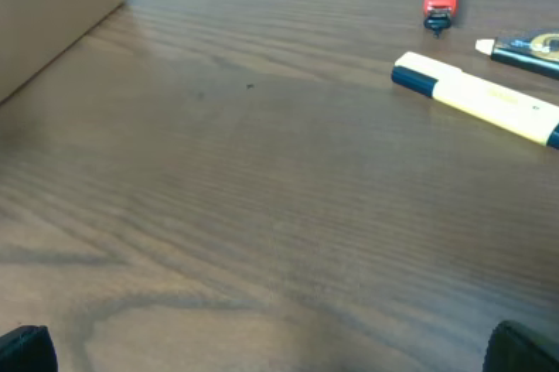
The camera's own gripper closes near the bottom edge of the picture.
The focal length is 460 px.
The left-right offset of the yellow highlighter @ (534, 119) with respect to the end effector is fifteen centimetres right.
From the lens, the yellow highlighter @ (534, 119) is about twenty-six centimetres away.
